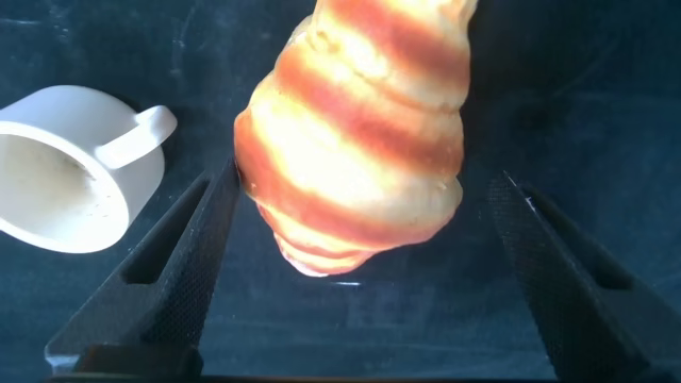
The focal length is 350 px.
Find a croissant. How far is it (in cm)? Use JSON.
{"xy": [356, 138], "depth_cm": 8.7}
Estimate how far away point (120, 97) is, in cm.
12.9
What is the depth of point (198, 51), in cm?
11.8
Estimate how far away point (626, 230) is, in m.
0.168
